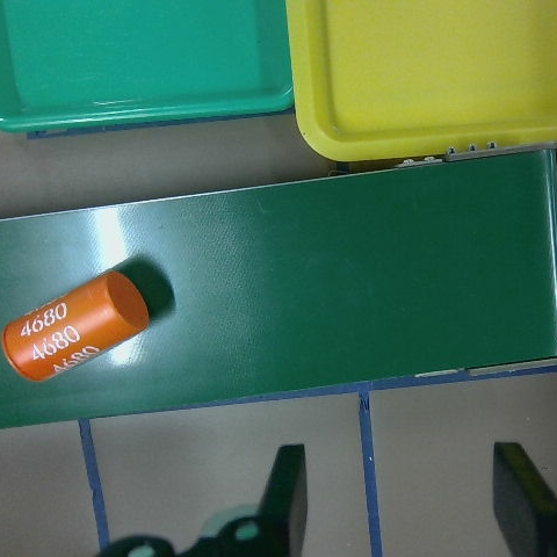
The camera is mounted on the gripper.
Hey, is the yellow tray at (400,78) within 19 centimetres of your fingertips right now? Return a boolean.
False

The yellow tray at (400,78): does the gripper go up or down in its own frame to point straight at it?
Up

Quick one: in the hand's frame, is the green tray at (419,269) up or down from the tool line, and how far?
3.8 centimetres up

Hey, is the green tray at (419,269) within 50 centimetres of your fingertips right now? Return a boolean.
True

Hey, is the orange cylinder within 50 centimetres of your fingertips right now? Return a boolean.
True

